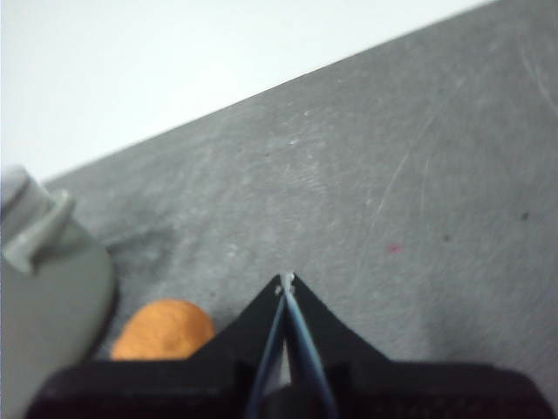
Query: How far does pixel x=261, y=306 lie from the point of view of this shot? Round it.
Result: Pixel x=261, y=306 lies at roughly 0.10 m from the camera.
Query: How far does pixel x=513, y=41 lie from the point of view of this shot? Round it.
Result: Pixel x=513, y=41 lies at roughly 0.49 m from the camera.
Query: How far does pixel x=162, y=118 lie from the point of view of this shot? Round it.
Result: Pixel x=162, y=118 lies at roughly 0.82 m from the camera.
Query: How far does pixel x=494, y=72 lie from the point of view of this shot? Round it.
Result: Pixel x=494, y=72 lies at roughly 0.44 m from the camera.
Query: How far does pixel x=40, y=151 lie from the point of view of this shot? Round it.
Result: Pixel x=40, y=151 lies at roughly 0.89 m from the camera.
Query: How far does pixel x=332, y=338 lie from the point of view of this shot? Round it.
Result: Pixel x=332, y=338 lies at roughly 0.09 m from the camera.
